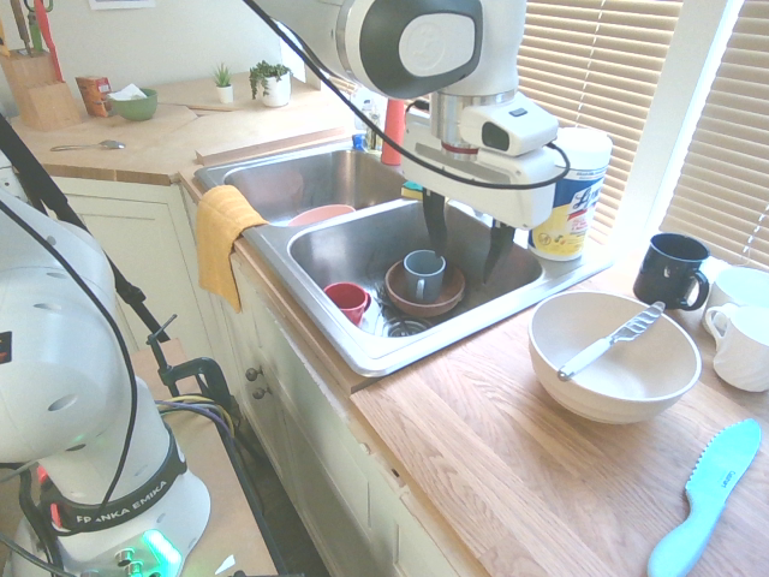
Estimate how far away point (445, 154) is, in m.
0.517
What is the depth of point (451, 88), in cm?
43.5
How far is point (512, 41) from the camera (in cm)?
41.1
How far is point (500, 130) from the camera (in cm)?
42.4
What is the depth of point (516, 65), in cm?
43.2
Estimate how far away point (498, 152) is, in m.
0.443
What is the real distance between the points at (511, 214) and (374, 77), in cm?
19.1
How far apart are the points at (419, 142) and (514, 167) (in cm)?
14.2
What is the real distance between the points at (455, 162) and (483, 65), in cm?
11.3
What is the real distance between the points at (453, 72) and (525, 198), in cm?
13.5
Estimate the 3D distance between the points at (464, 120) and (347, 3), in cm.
14.2
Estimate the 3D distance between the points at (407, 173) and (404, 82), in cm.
20.3
